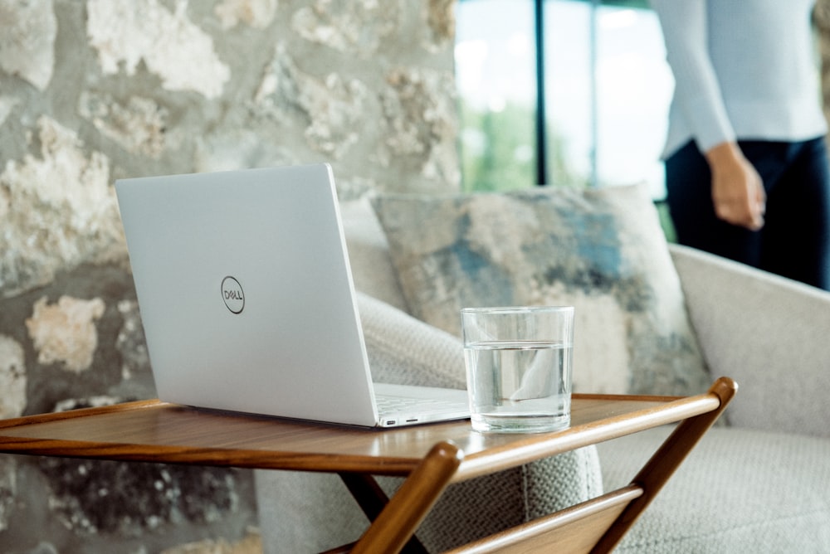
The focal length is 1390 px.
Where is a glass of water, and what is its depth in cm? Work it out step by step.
Location: (519, 367)
Edges: (516, 308), (521, 432)
Size in pixels = sqrt((521 - 516)**2 + (432 - 308)**2) = 124 px
True size ~ 9.7 cm
Distance = focal length * true size / size in pixels = 1390 * 9.7 / 124 = 108.7 cm
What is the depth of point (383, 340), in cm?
146.6
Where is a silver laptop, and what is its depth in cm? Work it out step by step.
Location: (257, 298)
Edges: (120, 179), (397, 425)
Size in pixels = sqrt((397 - 120)**2 + (425 - 179)**2) = 370 px
True size ~ 30.9 cm
Distance = focal length * true size / size in pixels = 1390 * 30.9 / 370 = 116.1 cm
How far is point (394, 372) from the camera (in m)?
1.462
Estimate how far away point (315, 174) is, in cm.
106.8
